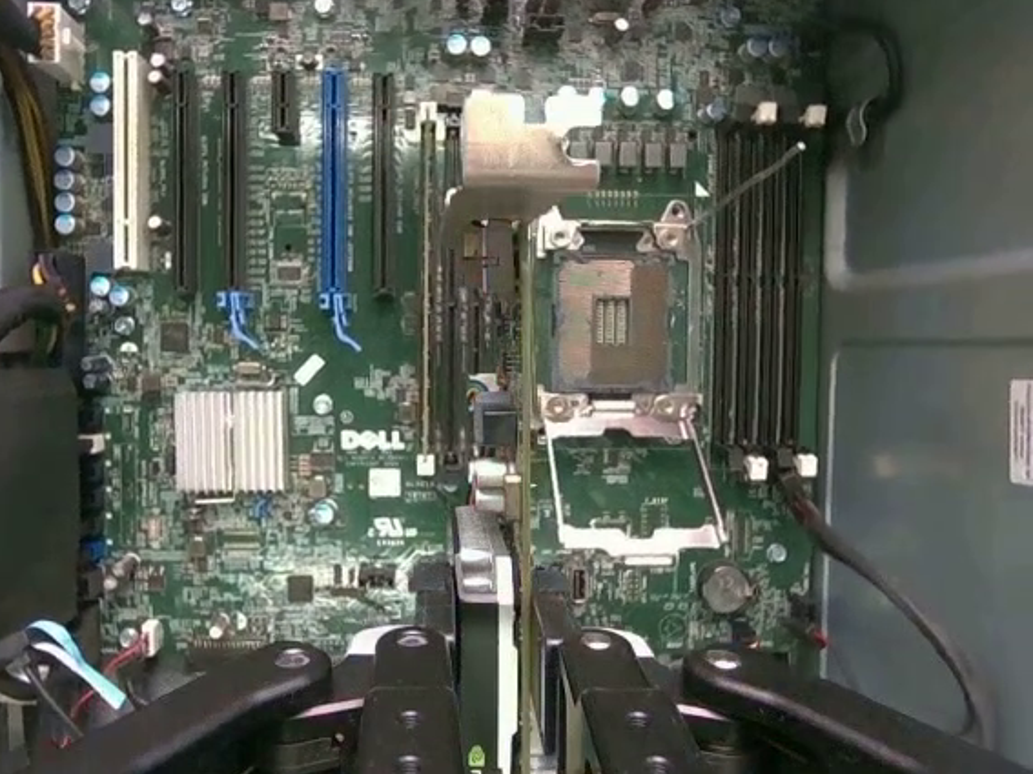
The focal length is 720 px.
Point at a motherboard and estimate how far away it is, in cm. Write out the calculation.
Location: (323, 381)
Edge pixels: (88, 311), (817, 300)
Size in pixels = sqrt((817 - 88)^2 + (311 - 300)^2) = 729 px
Real size: about 30.4 cm
Distance = focal length * real size / size in pixels = 720 * 30.4 / 729 = 30.0 cm
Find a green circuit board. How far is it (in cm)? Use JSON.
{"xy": [241, 569], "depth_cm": 30.2}
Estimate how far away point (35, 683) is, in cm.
23.7
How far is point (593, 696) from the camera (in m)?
0.090
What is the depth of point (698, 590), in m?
0.307
